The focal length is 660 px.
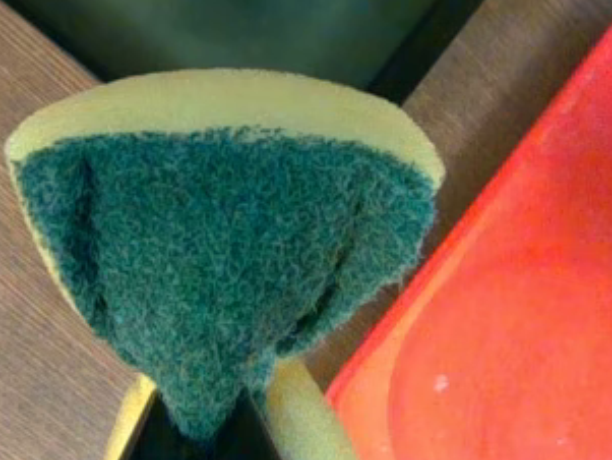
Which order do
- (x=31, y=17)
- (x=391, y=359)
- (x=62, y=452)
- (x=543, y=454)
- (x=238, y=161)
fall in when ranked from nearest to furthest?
(x=238, y=161), (x=31, y=17), (x=62, y=452), (x=391, y=359), (x=543, y=454)

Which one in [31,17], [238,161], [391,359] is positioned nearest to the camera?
[238,161]

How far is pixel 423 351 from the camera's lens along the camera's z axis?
0.334 meters

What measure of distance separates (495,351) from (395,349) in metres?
0.051

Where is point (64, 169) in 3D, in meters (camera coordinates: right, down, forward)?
(-0.027, -0.007, 0.070)

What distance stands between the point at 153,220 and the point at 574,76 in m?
0.315

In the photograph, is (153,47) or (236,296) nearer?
(236,296)

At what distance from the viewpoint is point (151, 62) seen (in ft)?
0.945

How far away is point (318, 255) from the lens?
0.080 meters

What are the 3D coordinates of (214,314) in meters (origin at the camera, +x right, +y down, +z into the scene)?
(-0.011, 0.010, 0.078)

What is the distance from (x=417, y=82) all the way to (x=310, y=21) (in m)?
0.059

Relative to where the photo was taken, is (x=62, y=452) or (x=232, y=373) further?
(x=62, y=452)

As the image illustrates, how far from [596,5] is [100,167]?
13.38 inches

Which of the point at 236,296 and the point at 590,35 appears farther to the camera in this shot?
the point at 590,35

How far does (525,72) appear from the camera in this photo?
34.0cm

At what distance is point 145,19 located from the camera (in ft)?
0.936

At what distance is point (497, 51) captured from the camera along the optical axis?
0.335 m

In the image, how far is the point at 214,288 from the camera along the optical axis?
7.7 centimetres

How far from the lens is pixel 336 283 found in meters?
0.084

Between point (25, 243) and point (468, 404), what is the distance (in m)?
0.225

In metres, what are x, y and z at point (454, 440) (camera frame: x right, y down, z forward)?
(0.070, 0.102, 0.342)

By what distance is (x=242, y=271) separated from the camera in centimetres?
7.7

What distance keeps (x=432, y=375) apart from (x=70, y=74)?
22.2 cm
